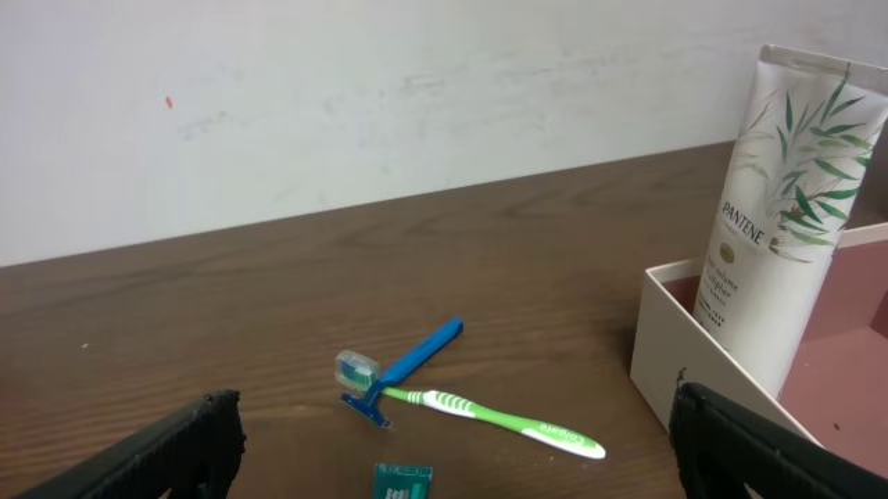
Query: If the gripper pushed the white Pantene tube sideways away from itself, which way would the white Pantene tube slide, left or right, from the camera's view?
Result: right
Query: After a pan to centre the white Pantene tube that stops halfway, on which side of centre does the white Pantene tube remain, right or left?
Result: right
